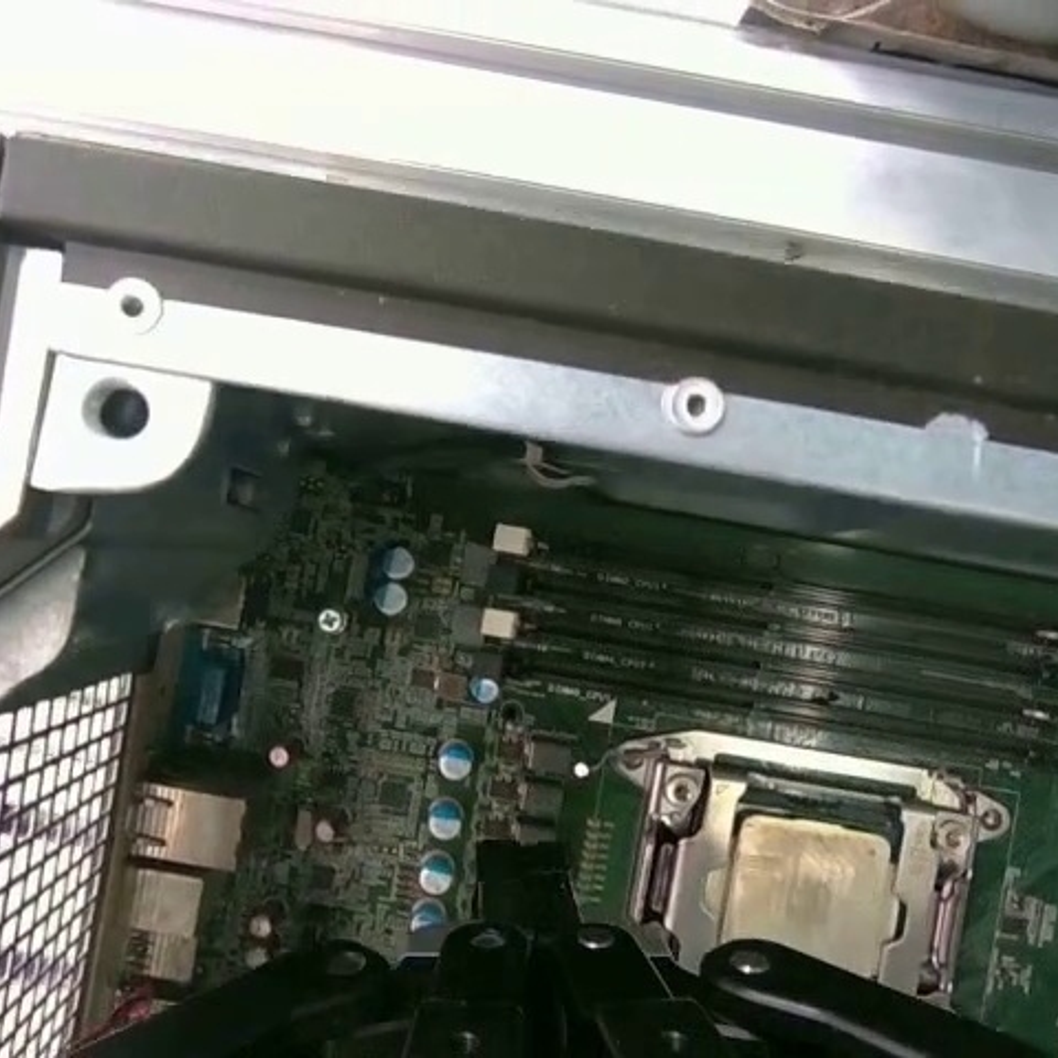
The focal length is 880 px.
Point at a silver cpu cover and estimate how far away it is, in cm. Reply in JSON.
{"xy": [836, 858], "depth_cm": 21.5}
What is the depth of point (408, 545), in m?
0.224
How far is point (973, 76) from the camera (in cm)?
25.1
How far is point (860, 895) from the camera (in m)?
0.215
